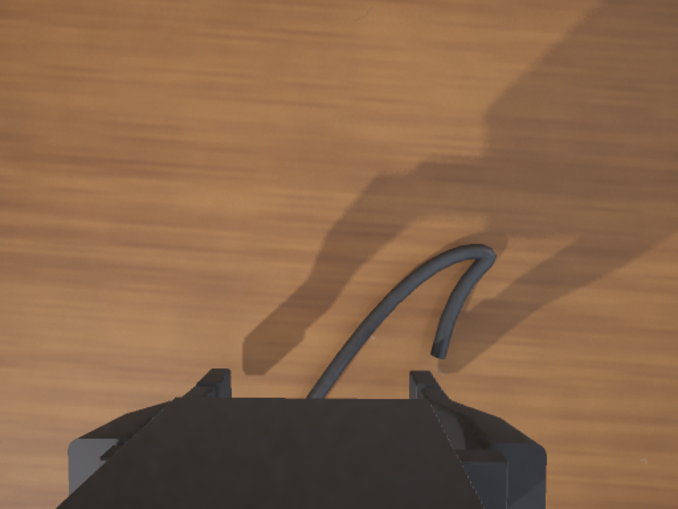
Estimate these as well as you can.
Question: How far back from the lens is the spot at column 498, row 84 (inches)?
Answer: Somewhere near 6.1 inches.

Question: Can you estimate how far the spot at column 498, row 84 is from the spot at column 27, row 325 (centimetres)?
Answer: Looks like 22.2 centimetres.

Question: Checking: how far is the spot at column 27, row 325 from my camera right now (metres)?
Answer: That's 0.160 metres.

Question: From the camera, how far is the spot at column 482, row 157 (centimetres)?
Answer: Maybe 15.6 centimetres.

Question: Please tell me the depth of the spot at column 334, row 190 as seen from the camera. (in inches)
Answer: Close to 6.2 inches.

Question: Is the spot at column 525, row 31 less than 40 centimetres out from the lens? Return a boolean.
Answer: true

